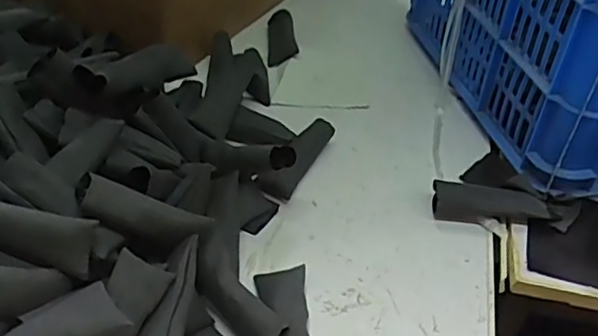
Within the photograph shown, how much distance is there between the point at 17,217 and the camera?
42.4 centimetres

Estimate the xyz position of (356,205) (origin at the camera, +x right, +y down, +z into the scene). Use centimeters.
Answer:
(5.7, 3.7, 58.9)

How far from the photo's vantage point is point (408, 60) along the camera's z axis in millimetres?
782

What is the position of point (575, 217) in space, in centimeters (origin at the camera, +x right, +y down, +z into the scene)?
(26.6, 4.8, 57.5)

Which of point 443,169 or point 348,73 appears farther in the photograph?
point 348,73

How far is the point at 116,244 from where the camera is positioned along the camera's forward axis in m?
0.452

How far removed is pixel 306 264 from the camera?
52.2 cm

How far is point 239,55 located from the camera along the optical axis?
2.472ft

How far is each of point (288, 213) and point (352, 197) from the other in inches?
2.71

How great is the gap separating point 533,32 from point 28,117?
462 mm

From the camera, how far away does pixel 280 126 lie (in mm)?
646

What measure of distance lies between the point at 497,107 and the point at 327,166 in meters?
0.201

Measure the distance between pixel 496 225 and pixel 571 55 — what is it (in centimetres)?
16.5

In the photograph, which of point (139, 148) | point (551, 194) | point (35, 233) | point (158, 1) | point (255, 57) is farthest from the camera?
point (255, 57)

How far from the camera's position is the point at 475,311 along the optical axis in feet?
1.642

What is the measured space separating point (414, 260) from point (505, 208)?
4.13 inches

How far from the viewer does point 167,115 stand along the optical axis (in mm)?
553

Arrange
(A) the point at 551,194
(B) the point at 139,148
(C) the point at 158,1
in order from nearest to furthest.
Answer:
1. (B) the point at 139,148
2. (A) the point at 551,194
3. (C) the point at 158,1

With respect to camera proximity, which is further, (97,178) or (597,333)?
(597,333)

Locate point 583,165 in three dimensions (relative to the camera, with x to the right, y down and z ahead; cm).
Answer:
(26.8, -0.2, 56.6)

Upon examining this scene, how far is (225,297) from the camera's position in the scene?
461mm

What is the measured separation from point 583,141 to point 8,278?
48.6 centimetres

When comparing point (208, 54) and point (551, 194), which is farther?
point (208, 54)
